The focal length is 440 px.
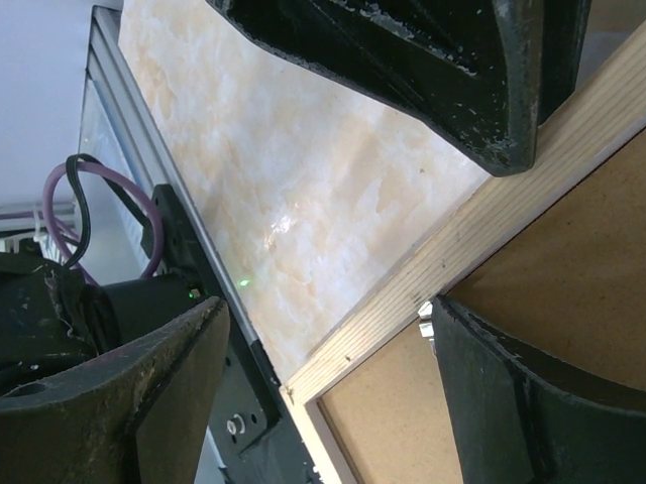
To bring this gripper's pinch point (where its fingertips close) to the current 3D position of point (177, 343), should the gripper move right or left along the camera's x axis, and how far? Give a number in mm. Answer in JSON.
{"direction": "left", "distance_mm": 37}

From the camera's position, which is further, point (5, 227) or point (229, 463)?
point (5, 227)

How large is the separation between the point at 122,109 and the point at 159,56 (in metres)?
0.098

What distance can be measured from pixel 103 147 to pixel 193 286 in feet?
0.783

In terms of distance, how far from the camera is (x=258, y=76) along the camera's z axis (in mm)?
233

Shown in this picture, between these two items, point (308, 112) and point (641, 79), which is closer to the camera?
point (641, 79)

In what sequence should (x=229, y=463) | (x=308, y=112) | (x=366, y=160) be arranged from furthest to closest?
(x=229, y=463) > (x=308, y=112) > (x=366, y=160)

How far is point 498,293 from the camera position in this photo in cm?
13.2

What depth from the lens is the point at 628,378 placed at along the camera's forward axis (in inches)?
4.20

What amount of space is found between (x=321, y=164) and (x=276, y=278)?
0.076 metres

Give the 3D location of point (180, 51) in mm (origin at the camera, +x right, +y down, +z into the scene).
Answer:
(-96, -129, 299)

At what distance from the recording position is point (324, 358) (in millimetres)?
191

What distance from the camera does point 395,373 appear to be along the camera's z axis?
17.2 cm

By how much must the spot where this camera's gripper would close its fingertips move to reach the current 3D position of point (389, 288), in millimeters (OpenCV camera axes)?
(21, -5, 7)

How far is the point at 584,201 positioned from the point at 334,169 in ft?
0.363

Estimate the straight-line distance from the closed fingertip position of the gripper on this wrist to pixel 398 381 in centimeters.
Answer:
4.9

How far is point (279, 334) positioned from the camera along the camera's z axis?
256 millimetres

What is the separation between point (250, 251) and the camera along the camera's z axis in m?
0.266

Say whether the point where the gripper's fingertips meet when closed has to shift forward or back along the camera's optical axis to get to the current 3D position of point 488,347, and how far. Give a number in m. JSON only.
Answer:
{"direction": "back", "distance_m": 0.052}

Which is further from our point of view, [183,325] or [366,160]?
[366,160]

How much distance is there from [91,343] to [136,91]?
0.733 ft

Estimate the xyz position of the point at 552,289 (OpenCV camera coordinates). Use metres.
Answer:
(0.064, 0.013, 0.119)

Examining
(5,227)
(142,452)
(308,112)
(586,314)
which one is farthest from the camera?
(5,227)

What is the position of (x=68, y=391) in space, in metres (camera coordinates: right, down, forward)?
(-0.042, 0.025, 0.073)

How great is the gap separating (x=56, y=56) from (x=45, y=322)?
0.332 m

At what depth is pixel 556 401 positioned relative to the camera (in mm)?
67

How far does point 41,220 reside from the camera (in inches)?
22.48
